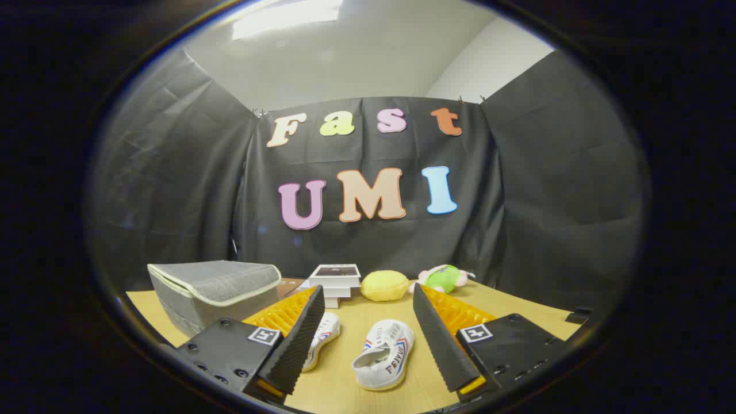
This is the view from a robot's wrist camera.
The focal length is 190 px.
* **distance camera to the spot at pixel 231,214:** 101 cm.
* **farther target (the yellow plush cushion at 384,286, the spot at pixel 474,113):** The spot at pixel 474,113.
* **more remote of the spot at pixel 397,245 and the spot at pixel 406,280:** The spot at pixel 397,245.
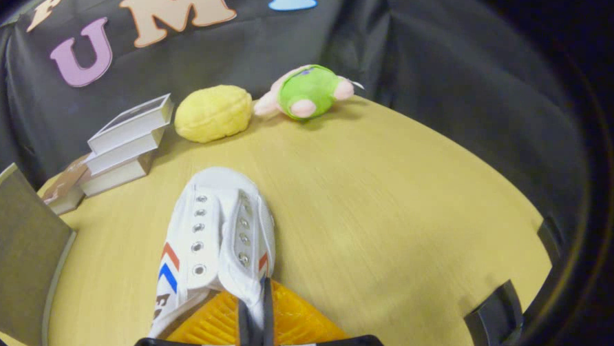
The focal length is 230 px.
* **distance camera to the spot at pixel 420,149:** 34 cm.
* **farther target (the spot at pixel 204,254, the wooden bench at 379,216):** The wooden bench at 379,216.
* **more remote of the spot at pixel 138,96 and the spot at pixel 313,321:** The spot at pixel 138,96.
